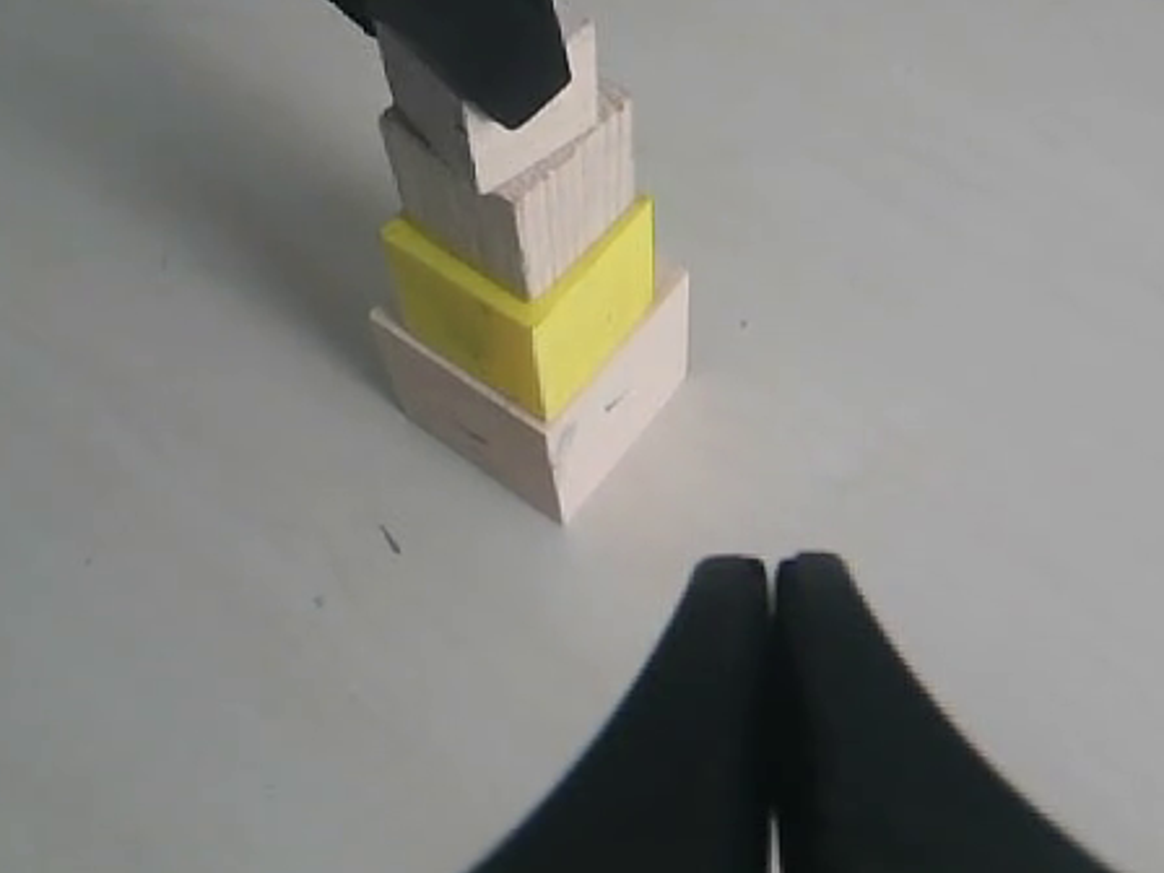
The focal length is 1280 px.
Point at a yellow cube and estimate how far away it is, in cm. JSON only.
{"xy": [541, 346], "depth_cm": 38.4}
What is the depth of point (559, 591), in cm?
47.7
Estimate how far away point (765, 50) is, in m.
0.63
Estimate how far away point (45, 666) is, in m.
0.46
